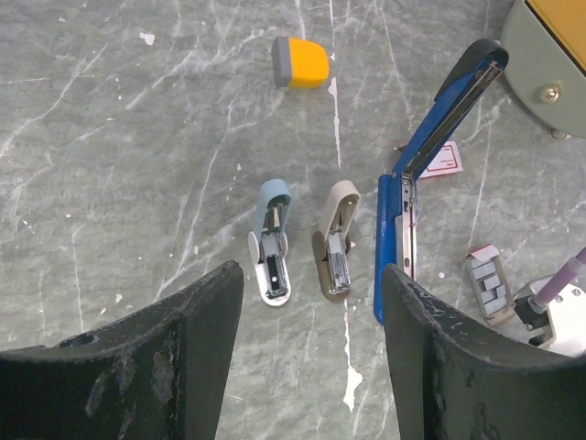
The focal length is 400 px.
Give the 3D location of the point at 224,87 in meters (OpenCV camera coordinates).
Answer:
(-0.062, -0.122, 0.370)

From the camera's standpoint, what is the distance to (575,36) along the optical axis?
39.3 centimetres

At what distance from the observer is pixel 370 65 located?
43.3 centimetres

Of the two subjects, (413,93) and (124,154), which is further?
(413,93)

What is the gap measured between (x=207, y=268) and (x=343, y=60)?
0.260m

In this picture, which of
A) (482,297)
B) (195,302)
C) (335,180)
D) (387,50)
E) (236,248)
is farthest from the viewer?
(387,50)

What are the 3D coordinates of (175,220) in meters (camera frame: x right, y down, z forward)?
(-0.096, 0.000, 0.334)

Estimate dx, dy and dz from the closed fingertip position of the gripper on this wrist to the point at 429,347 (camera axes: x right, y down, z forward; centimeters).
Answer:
(2.1, 0.7, -7.2)

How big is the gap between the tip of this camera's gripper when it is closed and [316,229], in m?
0.226

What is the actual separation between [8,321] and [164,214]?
4.92 inches

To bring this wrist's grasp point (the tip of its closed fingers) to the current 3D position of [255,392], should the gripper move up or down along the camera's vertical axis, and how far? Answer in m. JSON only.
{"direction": "down", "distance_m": 0.124}

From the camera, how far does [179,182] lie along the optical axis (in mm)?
341

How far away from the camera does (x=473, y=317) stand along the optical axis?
41.7 centimetres

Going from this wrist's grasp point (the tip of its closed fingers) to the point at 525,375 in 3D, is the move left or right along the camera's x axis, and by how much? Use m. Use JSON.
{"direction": "right", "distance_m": 0.019}

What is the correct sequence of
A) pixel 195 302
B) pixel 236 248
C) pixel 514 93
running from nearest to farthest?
pixel 195 302 → pixel 236 248 → pixel 514 93

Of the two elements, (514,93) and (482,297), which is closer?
(482,297)

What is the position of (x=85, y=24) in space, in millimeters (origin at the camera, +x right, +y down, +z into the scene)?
(-170, -161, 340)

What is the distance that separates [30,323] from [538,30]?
0.543 meters

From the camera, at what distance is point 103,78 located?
0.336m

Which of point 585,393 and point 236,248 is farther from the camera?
point 236,248

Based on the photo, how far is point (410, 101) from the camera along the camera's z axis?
443 millimetres

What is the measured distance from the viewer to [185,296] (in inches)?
4.25

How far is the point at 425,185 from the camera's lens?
16.86 inches

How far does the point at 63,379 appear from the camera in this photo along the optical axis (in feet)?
0.165

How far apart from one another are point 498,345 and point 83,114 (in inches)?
13.51

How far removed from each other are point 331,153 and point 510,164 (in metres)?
0.253
